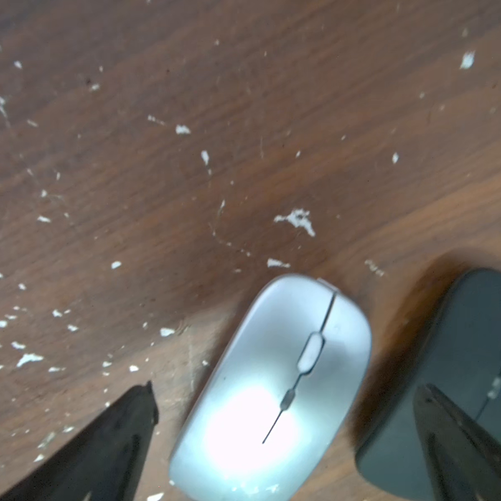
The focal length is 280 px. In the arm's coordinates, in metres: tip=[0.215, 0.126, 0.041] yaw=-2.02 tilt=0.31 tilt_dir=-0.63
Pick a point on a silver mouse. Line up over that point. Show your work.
Silver mouse: at (268, 433)
Going straight down, the gripper lands at: (275, 368)
Gap right in the image ≈ -0.003 m
Gap up in the image ≈ -0.028 m
Image right, in the arm's axes = (cos(yaw), sin(yaw)) = (cos(-2.02), sin(-2.02)) = (-0.434, -0.901)
Image up, in the arm's axes = (-sin(yaw), cos(yaw)) = (0.901, -0.434)
Move = gap right × image right + gap up × image up = -0.003 × (-0.434, -0.901) + (-0.028) × (0.901, -0.434) = (-0.024, 0.015) m
Target = tip + move = (0.215, 0.126) + (-0.024, 0.015) = (0.191, 0.141) m
Length of the move = √((-0.024)² + 0.015²) = 0.028 m
Lined up already (within 0.02 m)? 0.028 ≥ 0.02, so no
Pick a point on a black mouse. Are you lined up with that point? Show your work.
Black mouse: at (485, 339)
Going straight down, the gripper lands at: (275, 368)
Gap right in the image ≈ 0.090 m
Gap up in the image ≈ 0.010 m
Image right, in the arm's axes = (cos(yaw), sin(yaw)) = (cos(-2.02), sin(-2.02)) = (-0.434, -0.901)
Image up, in the arm's axes = (-sin(yaw), cos(yaw)) = (0.901, -0.434)
Move = gap right × image right + gap up × image up = 0.090 × (-0.434, -0.901) + 0.010 × (0.901, -0.434) = (-0.030, -0.085) m
Target = tip + move = (0.215, 0.126) + (-0.030, -0.085) = (0.185, 0.041) m
Length of the move = √((-0.030)² + (-0.085)²) = 0.090 m
Lined up (within 0.02 m)? 0.090 ≥ 0.02, so no
